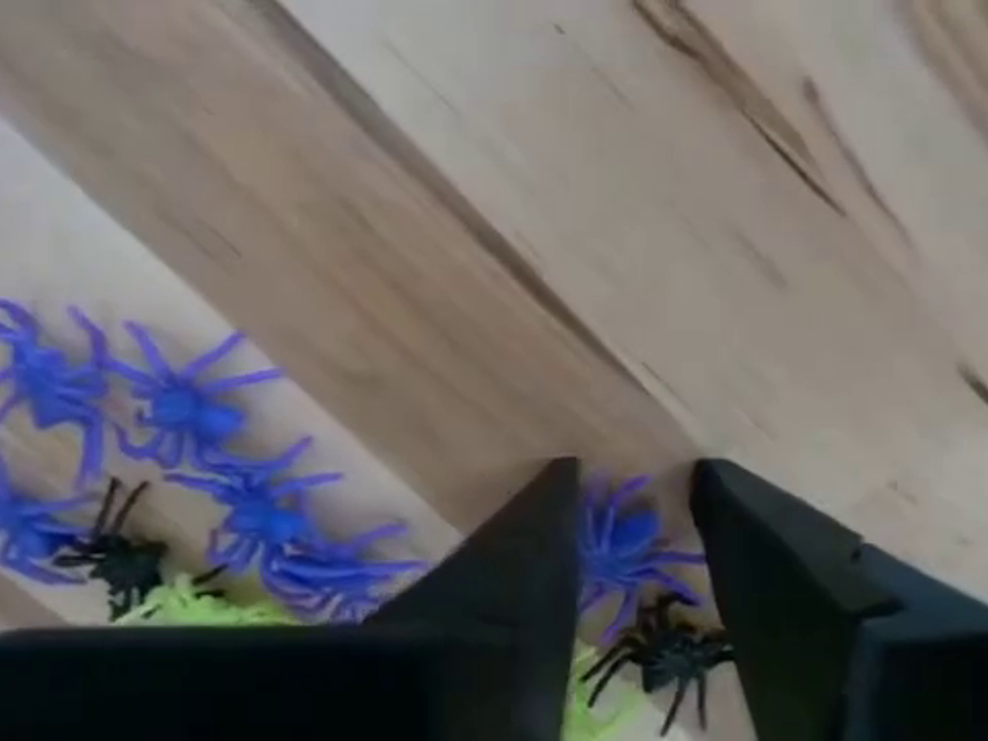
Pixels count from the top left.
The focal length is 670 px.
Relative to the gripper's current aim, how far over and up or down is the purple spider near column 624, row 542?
left: 5mm, then down: 10mm
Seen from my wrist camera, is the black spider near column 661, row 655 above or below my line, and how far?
down: 33mm
